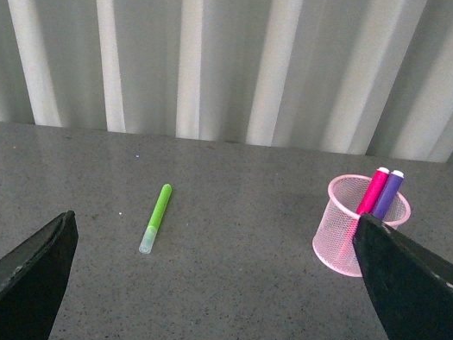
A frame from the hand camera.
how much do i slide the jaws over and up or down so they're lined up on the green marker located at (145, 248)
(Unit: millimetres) 55 millimetres left and 258 millimetres down, then it's aligned.
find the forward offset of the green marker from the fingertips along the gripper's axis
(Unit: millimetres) Around 248 millimetres to go.
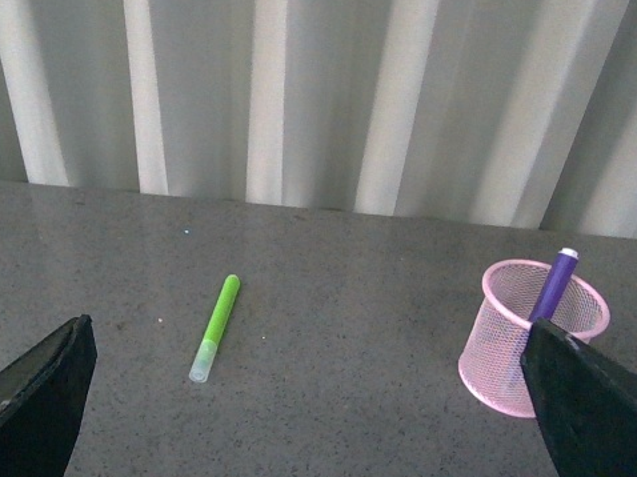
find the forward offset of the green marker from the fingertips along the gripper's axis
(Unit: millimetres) Around 293 millimetres to go.
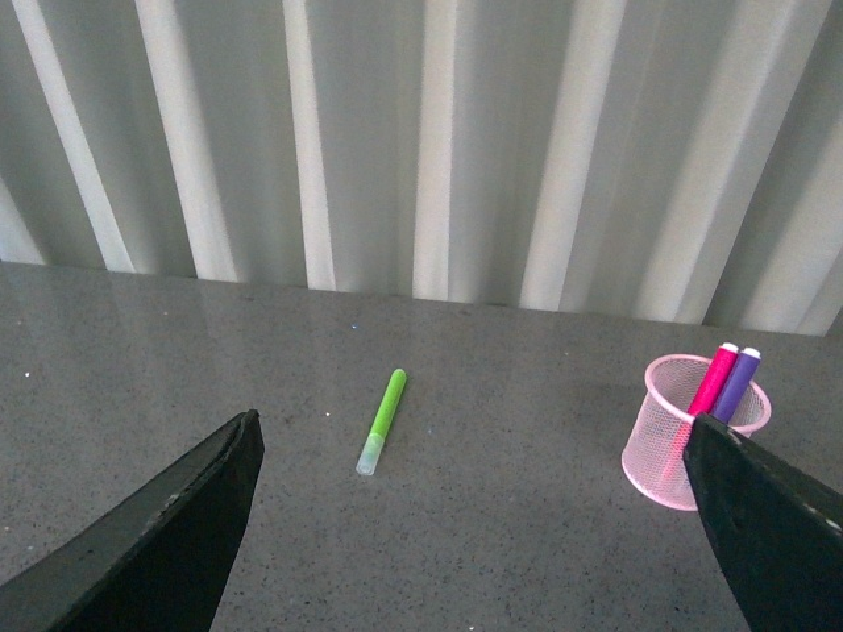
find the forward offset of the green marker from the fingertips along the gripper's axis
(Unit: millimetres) Around 303 millimetres to go.
